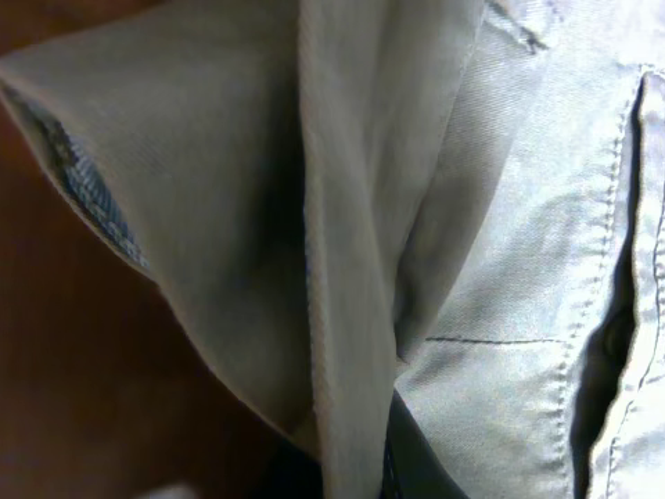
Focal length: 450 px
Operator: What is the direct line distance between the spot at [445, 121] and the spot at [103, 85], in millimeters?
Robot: 72
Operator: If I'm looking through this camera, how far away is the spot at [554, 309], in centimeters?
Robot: 11.8
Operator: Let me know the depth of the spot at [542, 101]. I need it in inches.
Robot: 4.5
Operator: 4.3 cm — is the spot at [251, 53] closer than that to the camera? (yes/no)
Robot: no
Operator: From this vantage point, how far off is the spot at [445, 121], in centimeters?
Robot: 10.6
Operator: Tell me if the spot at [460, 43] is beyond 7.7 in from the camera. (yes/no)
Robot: no
